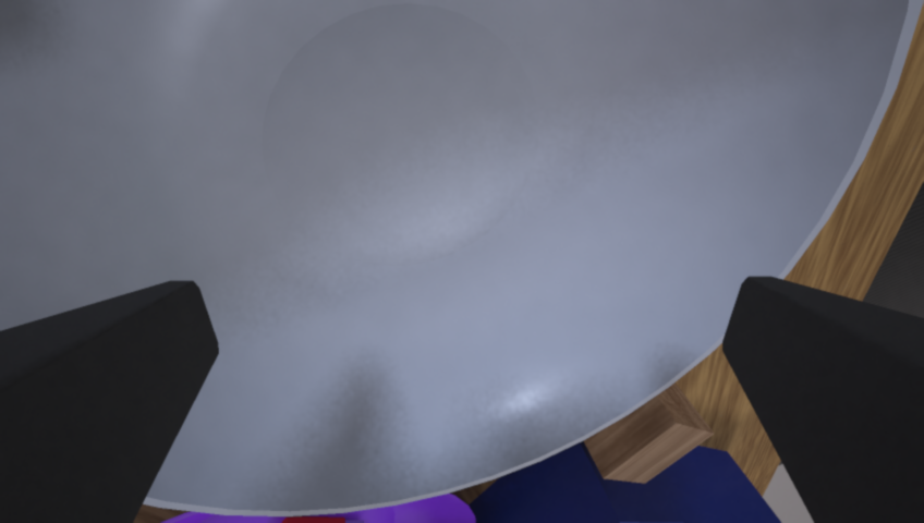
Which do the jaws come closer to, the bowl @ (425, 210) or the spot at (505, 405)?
the bowl @ (425, 210)
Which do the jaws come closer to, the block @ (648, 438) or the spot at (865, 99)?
the spot at (865, 99)
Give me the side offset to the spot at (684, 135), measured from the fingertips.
6 cm right
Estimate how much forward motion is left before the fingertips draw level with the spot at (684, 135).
7 cm
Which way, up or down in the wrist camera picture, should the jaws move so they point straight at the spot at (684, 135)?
up
